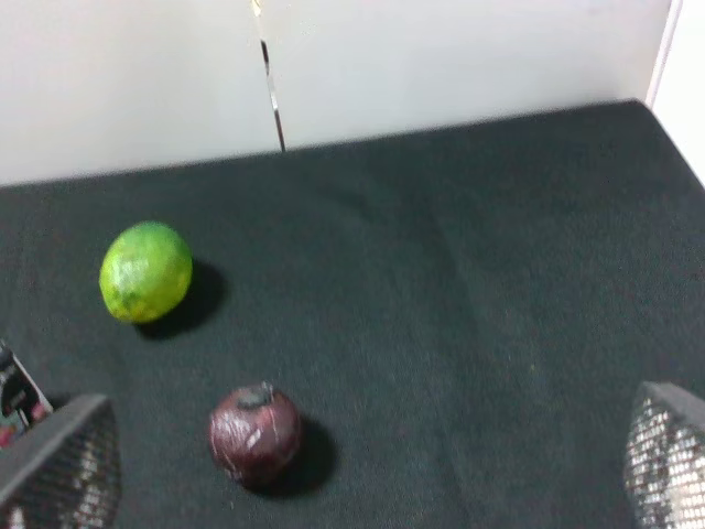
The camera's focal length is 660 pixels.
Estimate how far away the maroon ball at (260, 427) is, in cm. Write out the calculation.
Actual size ≈ 5.5 cm
Endpoints: (222, 465), (289, 399)
Size in the image = √((289 - 222)² + (465 - 399)²) = 94 px
Distance from the camera = focal length × actual size / size in the image = 660 × 5.5 / 94 = 38.6 cm
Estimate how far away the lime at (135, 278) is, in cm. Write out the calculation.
Actual size ≈ 7.6 cm
Endpoints: (104, 299), (186, 244)
Size in the image = √((186 - 104)² + (299 - 244)²) = 99 px
Distance from the camera = focal length × actual size / size in the image = 660 × 7.6 / 99 = 50.7 cm
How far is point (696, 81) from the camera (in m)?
0.61
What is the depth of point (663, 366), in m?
0.46
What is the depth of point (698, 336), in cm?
47.7
